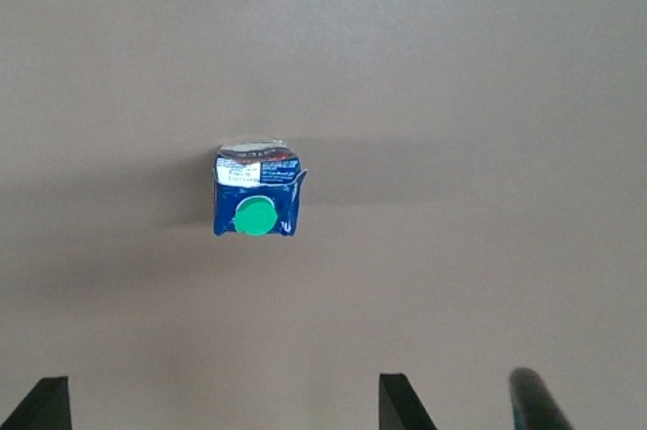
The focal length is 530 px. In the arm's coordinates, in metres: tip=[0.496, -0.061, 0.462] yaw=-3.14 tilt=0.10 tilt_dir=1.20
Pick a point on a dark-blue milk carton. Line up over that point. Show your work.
Dark-blue milk carton: pixel (257, 173)
Going straight down, the gripper lands at: (254, 200)
Offset right in the image ~ 0.003 m
Offset up in the image ~ 0.021 m
Image right, in the arm's axes = (cos(yaw), sin(yaw)) = (cos(-3.14), sin(-3.14)) = (-1.000, -0.002)
Image up, in the arm's axes = (-sin(yaw), cos(yaw)) = (0.002, -1.000)
Move = offset right * image right + offset up * image up = 0.003 * (-1.000, -0.002) + 0.021 * (0.002, -1.000) = (-0.003, -0.021) m
Target = tip + move = (0.496, -0.061) + (-0.003, -0.021) = (0.493, -0.082) m
Length of the move = sqrt((-0.003)**2 + (-0.021)**2) = 0.021 m
Lined up before the move (within 0.02 m)? 0.021 >= 0.02, so no
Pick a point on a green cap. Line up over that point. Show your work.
Green cap: pixel (253, 214)
Going straight down, the gripper lands at: (254, 200)
Offset right in the image ~ 0.000 m
Offset up in the image ~ -0.011 m
Image right, in the arm's axes = (cos(yaw), sin(yaw)) = (cos(-3.14), sin(-3.14)) = (-1.000, -0.002)
Image up, in the arm's axes = (-sin(yaw), cos(yaw)) = (0.002, -1.000)
Move = offset right * image right + offset up * image up = 0.000 * (-1.000, -0.002) + (-0.011) * (0.002, -1.000) = (0.000, 0.011) m
Target = tip + move = (0.496, -0.061) + (0.000, 0.011) = (0.496, -0.050) m
Length of the move = sqrt(0.000**2 + 0.011**2) = 0.011 m
Lined up before the move (within 0.02 m)? 0.011 < 0.02, so yes
